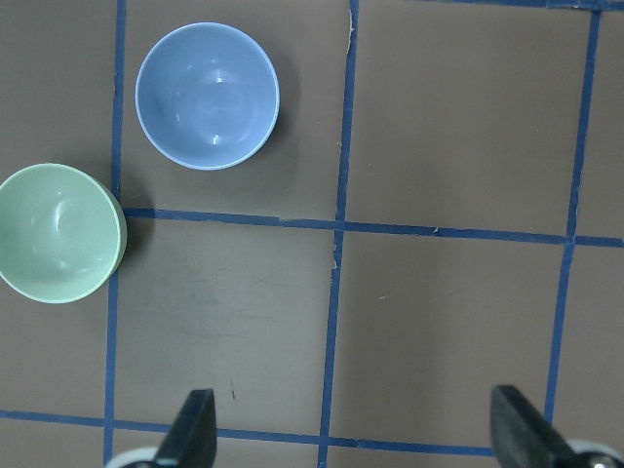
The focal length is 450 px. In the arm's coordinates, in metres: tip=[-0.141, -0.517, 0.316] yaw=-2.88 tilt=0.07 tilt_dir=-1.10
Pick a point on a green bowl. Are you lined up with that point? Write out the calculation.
Green bowl: at (61, 219)
Spot straight below the gripper: (333, 276)
Offset right in the picture ≈ -0.287 m
Offset up in the picture ≈ 0.066 m
Picture right, in the arm's axes = (cos(yaw), sin(yaw)) = (cos(-2.88), sin(-2.88)) = (-0.966, -0.259)
Picture up, in the arm's axes = (-sin(yaw), cos(yaw)) = (0.259, -0.966)
Move = offset right × picture right + offset up × picture up = -0.287 × (-0.966, -0.259) + 0.066 × (0.259, -0.966) = (0.294, 0.011) m
Goal = tip + move = (-0.141, -0.517) + (0.294, 0.011) = (0.153, -0.506) m
Distance to move = √(0.294² + 0.011²) = 0.294 m
Lined up (within 0.02 m)? 0.294 ≥ 0.02, so no
